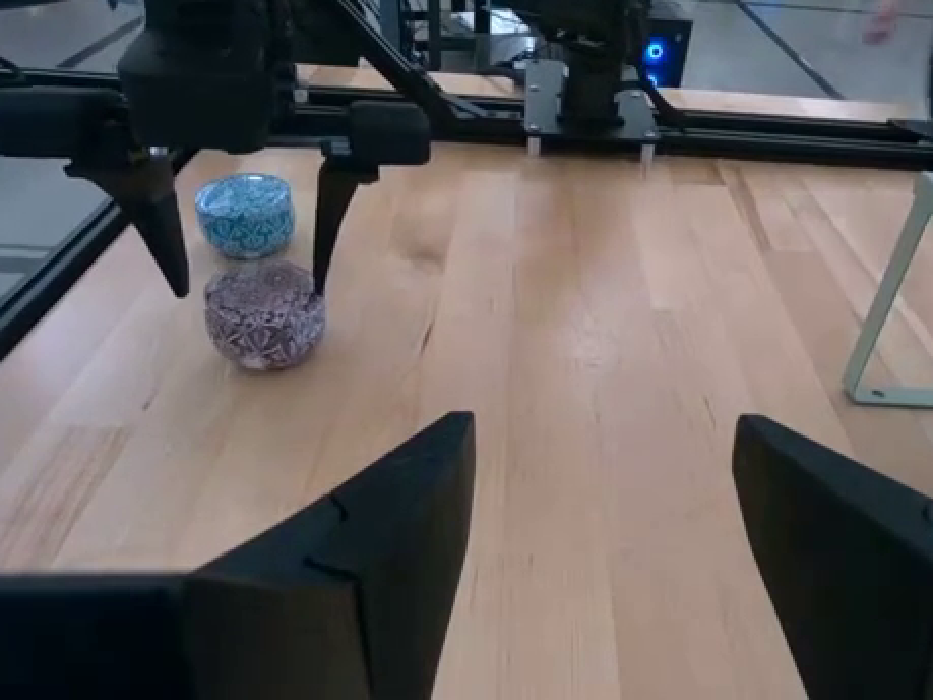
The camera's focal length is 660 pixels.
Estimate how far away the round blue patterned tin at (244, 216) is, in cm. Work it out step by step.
Physical size ≈ 5.8 cm
Endpoints: (201, 225), (290, 207)
Apparent size = √((290 − 201)² + (225 − 207)²) = 91 px
Distance = focal length × physical size / apparent size = 660 × 5.8 / 91 = 42.1 cm
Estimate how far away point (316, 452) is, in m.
0.330
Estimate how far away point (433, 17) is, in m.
3.010
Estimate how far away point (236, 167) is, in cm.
56.0
